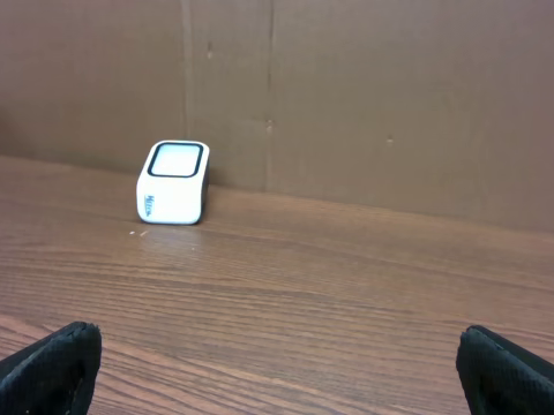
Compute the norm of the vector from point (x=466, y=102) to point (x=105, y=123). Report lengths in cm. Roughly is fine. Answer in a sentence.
My estimate is 61 cm.
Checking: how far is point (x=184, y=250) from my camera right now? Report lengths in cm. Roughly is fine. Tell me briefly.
Close to 47 cm.
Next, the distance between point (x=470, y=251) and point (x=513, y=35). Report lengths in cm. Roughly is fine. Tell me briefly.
About 29 cm apart.
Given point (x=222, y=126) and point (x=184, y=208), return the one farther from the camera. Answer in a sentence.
Point (x=222, y=126) is farther.
